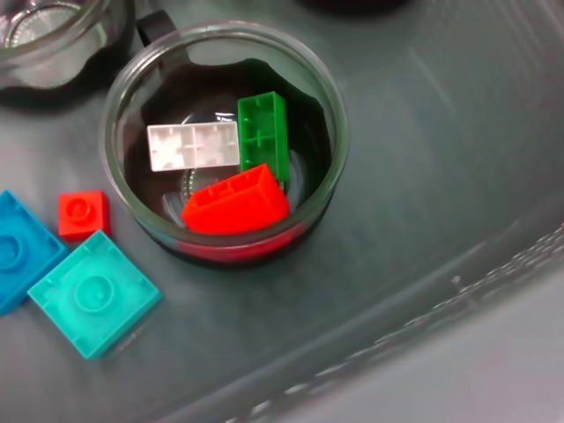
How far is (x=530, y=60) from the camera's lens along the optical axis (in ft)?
0.725

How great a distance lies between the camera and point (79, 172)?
204 millimetres

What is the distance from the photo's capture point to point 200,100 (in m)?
0.199

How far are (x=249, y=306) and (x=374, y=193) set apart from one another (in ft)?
0.209

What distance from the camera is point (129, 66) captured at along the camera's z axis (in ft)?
0.567

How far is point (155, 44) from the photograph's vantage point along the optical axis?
0.174m

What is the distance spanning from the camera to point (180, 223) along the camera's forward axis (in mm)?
197

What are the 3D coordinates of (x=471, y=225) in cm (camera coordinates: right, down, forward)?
(7.3, 0.4, 20.2)

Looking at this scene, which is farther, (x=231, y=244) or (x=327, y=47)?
(x=327, y=47)

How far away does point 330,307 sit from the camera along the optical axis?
0.192 meters

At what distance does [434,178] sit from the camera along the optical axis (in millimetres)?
207

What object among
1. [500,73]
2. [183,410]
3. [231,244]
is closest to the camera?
[231,244]

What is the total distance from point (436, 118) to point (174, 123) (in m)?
0.102

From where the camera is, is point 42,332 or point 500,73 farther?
point 500,73

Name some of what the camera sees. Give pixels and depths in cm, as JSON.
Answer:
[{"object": "teacup", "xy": [225, 145], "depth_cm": 19.7}]

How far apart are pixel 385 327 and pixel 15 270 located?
130mm

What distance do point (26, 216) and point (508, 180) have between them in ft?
0.584

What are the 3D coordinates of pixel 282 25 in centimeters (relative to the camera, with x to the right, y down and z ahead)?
(0.3, -7.8, 22.2)
